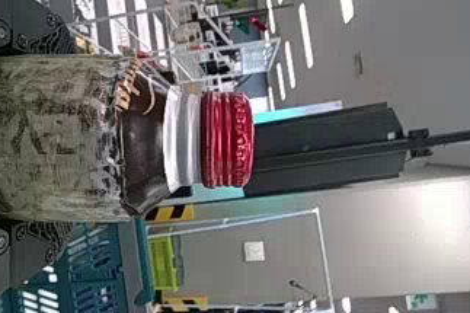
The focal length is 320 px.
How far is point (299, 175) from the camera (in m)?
1.427
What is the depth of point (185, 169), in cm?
13.1
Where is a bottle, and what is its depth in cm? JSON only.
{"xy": [72, 139], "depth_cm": 11.4}
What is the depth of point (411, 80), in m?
2.854
